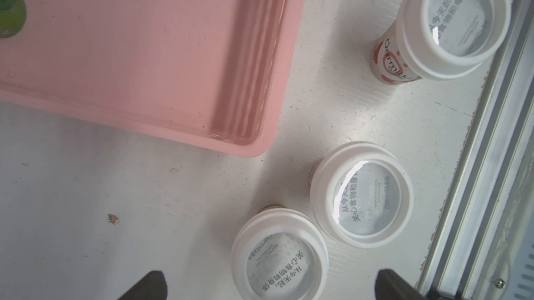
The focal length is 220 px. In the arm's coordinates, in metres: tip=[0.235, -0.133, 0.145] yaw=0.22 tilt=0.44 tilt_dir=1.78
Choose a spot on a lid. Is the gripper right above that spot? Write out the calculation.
Lid: at (279, 246)
Where the gripper would land: (257, 220)
Gap right in the picture: about 0.016 m
Gap up in the picture: about -0.017 m
Picture right, in the arm's axes = (cos(yaw), sin(yaw)) = (cos(0.22), sin(0.22)) = (0.976, 0.218)
Picture up, in the arm's axes = (-sin(yaw), cos(yaw)) = (-0.218, 0.976)
Move = gap right * picture right + gap up * picture up = 0.016 * (0.976, 0.218) + (-0.017) * (-0.218, 0.976) = (0.019, -0.013) m
Target = tip + move = (0.235, -0.133) + (0.019, -0.013) = (0.254, -0.146) m
Length of the move = sqrt(0.019^2 + (-0.013)^2) = 0.023 m
Lined up (within 0.02 m)? 0.023 >= 0.02, so no
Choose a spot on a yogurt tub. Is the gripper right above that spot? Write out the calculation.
Yogurt tub: at (447, 31)
Where the gripper would land: (257, 220)
Gap right in the picture: about 0.131 m
Gap up in the picture: about 0.124 m
Picture right, in the arm's axes = (cos(yaw), sin(yaw)) = (cos(0.22), sin(0.22)) = (0.976, 0.218)
Picture up, in the arm's axes = (-sin(yaw), cos(yaw)) = (-0.218, 0.976)
Move = gap right * picture right + gap up * picture up = 0.131 * (0.976, 0.218) + 0.124 * (-0.218, 0.976) = (0.101, 0.150) m
Target = tip + move = (0.235, -0.133) + (0.101, 0.150) = (0.336, 0.017) m
Length of the move = sqrt(0.101^2 + 0.150^2) = 0.181 m
Lined up (within 0.02 m)? 0.181 >= 0.02, so no
